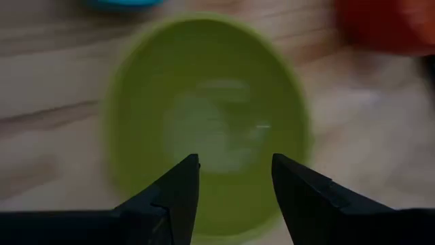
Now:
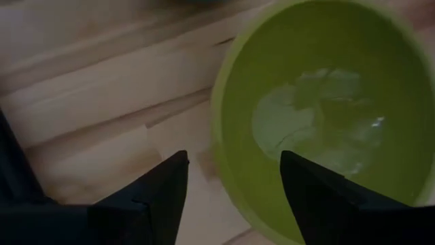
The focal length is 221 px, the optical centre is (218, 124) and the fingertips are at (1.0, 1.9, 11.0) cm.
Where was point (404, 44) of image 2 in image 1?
[276, 63]
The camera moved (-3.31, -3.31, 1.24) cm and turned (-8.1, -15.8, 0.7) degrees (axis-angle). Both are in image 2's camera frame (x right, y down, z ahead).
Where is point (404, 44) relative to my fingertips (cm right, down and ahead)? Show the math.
Same point in image 1: (276, 63)
Lens distortion: small
With the camera's turn undone = (276, 63) rotated by (8.1, 15.8, -0.7) degrees = (353, 16)
Parallax in x = 353 - 404 = -51 px
Pixels from centre = 353 - 218 = 135 px
Depth = (focal length × move right - pixels from centre × move ahead) / parallax = (221 × (-3.31) - 135 × 1.24) / (-51) = (-731.51 - 167.4) / (-51) = -898.91 / (-51) = 17.6 cm
Right of the camera ≈ 15.0 cm
Down from the camera ≈ -6.5 cm
Offset = (right, down, depth) - fingertips = (15.0, -6.5, 17.6) - (1.0, 1.9, 11.0) = (14.0, -8.4, 6.6) cm
If I closed now, would that point be between the fingertips? no
